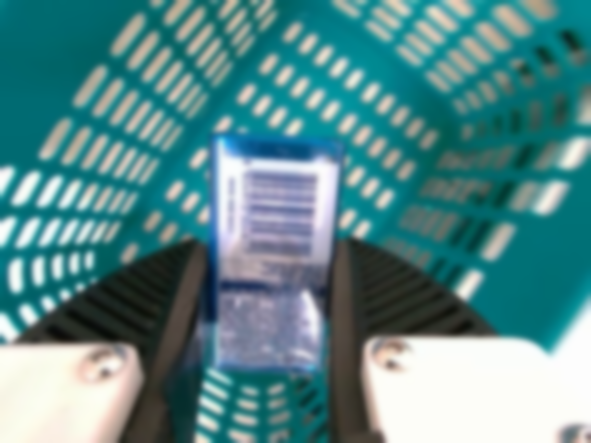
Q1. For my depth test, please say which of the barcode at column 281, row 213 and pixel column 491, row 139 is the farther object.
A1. pixel column 491, row 139

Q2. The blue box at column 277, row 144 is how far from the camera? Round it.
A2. roughly 11 cm

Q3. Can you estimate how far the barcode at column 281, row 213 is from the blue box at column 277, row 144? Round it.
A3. roughly 2 cm

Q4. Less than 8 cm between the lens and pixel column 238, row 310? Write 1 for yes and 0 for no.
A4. 0

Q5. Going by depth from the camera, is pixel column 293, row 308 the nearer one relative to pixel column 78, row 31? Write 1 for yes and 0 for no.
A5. 1

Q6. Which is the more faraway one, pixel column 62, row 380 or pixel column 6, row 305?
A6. pixel column 6, row 305

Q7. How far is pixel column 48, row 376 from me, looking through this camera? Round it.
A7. roughly 6 cm

